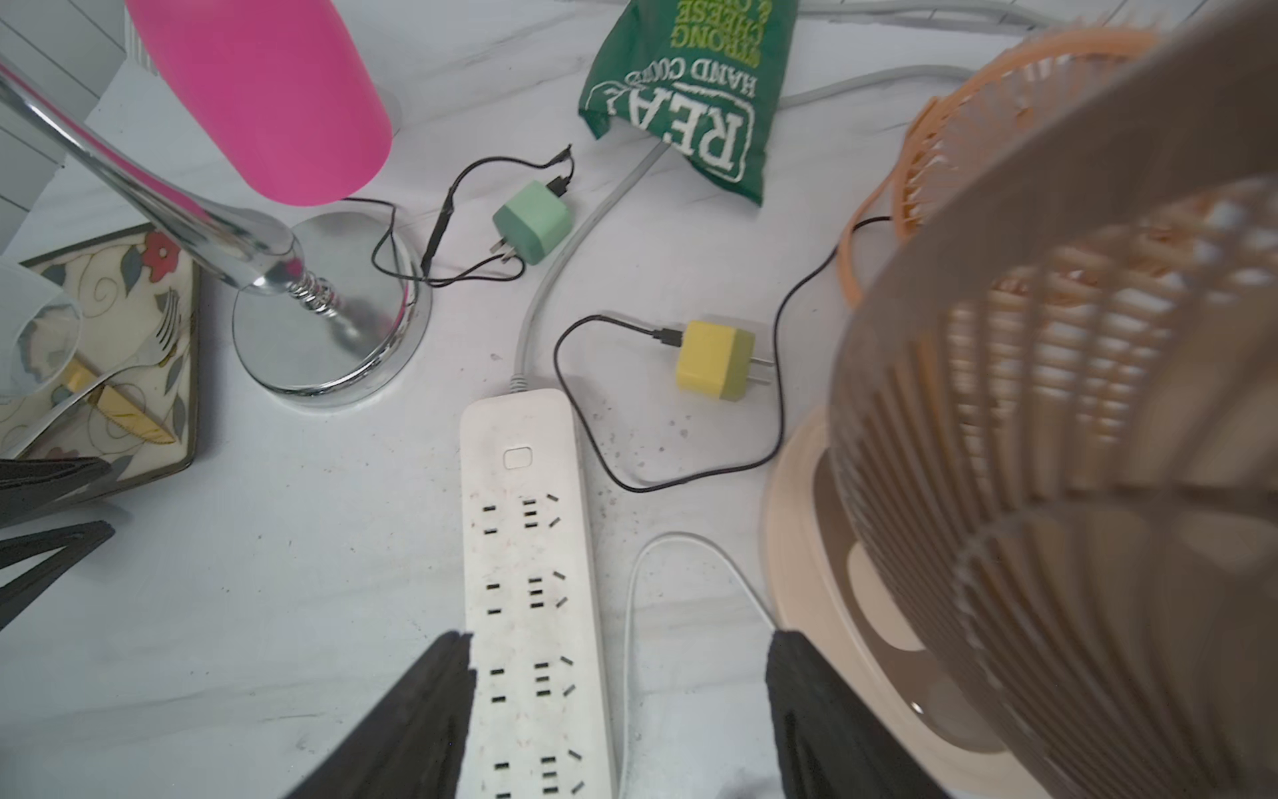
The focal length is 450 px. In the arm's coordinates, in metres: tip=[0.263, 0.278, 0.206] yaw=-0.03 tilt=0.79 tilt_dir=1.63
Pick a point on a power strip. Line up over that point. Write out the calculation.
Power strip: at (539, 742)
Spot straight below the gripper: (658, 594)
Error right in the picture ≈ -0.065 m
Error up in the picture ≈ -0.071 m
Picture right, in the arm's axes = (cos(yaw), sin(yaw)) = (cos(-0.03), sin(-0.03)) = (1.000, -0.030)
Picture up, in the arm's axes = (-sin(yaw), cos(yaw)) = (0.030, 1.000)
Move = error right × picture right + error up × picture up = -0.065 × (1.000, -0.030) + (-0.071) × (0.030, 1.000) = (-0.067, -0.069) m
New position = tip + move = (0.263, 0.278) + (-0.067, -0.069) = (0.196, 0.209) m
Distance to move = √((-0.067)² + (-0.069)²) = 0.096 m
Lined up already (within 0.02 m)? 0.096 ≥ 0.02, so no
